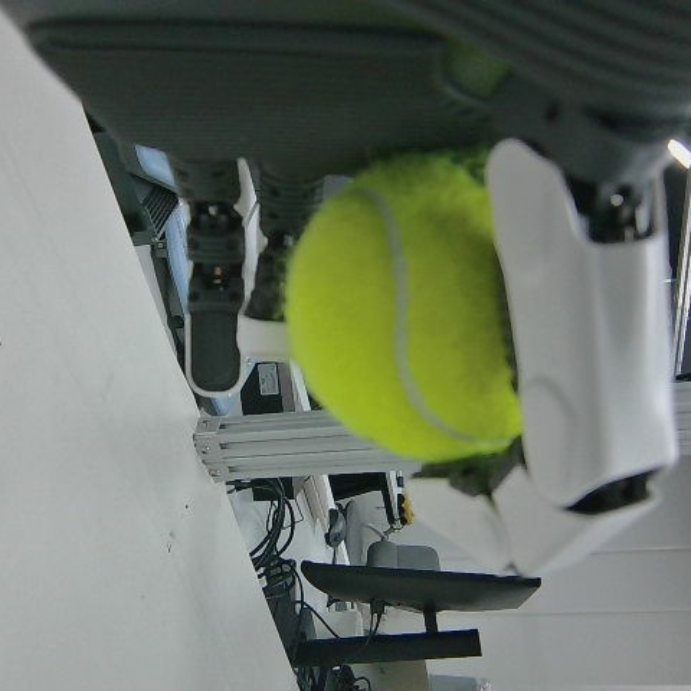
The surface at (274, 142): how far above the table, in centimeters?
Relative to the table, the height of the surface at (274, 142) is 24.2 cm.
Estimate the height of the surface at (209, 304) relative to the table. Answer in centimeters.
The surface at (209, 304) is 19.0 cm above the table.
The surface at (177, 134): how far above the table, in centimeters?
Measured up from the table, the surface at (177, 134) is at 22.8 cm.
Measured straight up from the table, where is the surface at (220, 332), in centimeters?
The surface at (220, 332) is 19.1 cm above the table.
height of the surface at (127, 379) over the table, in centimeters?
Measured up from the table, the surface at (127, 379) is at 0.0 cm.
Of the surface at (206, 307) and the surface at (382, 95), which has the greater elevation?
The one that's higher is the surface at (382, 95).
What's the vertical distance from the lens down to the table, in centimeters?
The camera is 26.7 cm above the table.
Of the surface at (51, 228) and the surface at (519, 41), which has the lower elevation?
Of the surface at (51, 228) and the surface at (519, 41), the surface at (51, 228) is lower.
